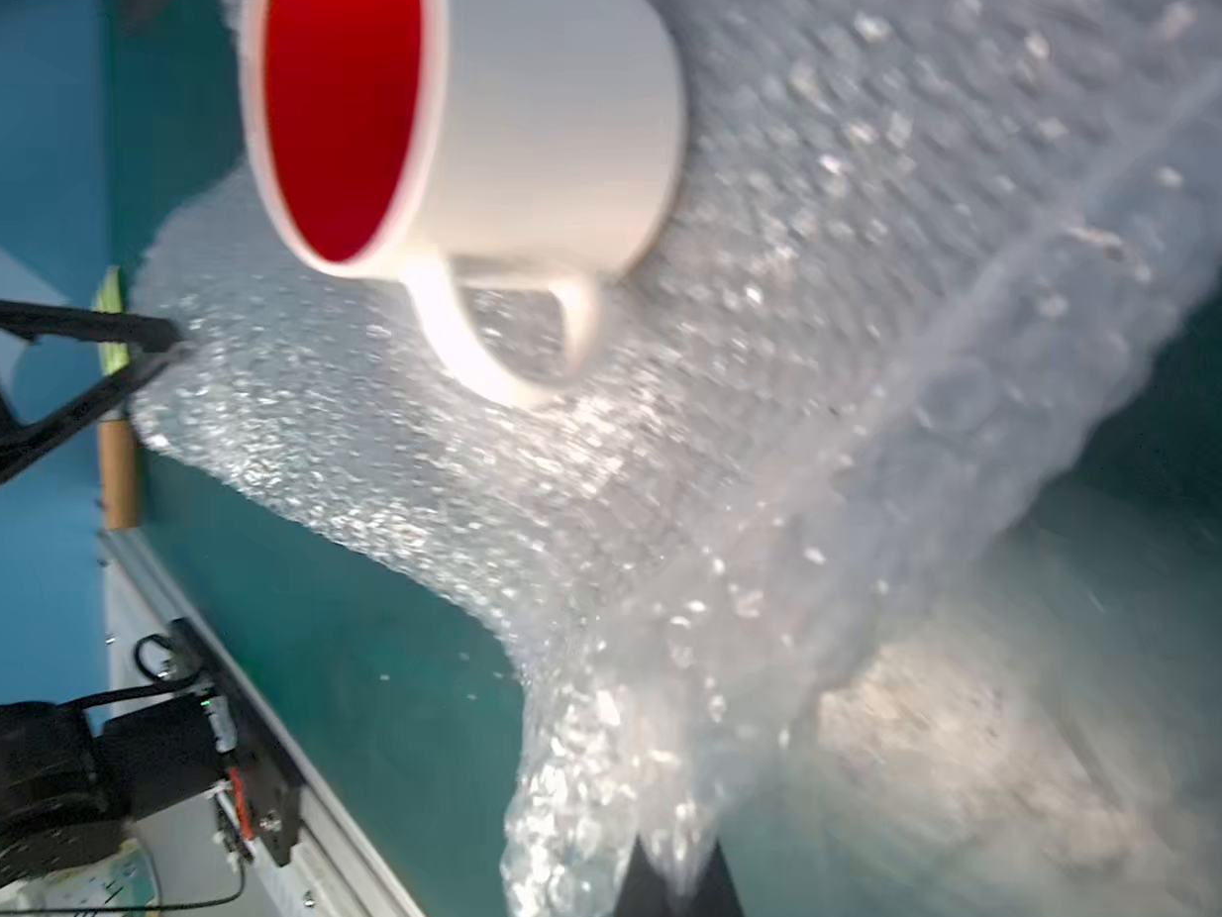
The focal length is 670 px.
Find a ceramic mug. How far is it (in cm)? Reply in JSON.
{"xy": [464, 96], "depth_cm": 12.5}
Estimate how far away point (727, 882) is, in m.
0.083
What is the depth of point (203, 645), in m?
0.470
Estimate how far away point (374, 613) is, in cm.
31.9
